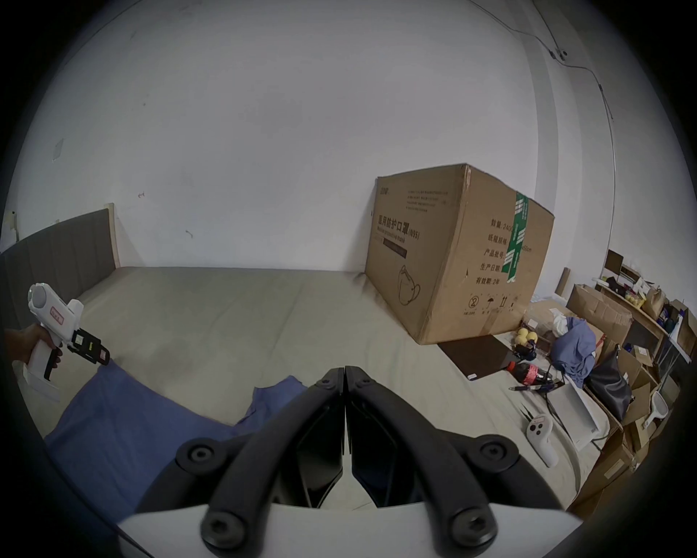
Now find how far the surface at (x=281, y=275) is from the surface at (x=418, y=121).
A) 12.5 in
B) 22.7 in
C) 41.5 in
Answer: C
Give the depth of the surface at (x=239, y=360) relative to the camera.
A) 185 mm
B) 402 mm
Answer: B
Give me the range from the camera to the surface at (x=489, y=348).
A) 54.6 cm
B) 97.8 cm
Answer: A
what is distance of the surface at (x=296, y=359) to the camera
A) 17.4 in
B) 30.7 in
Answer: A
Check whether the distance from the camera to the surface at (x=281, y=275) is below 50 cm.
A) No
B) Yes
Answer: A
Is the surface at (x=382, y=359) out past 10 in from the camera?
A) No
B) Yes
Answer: B
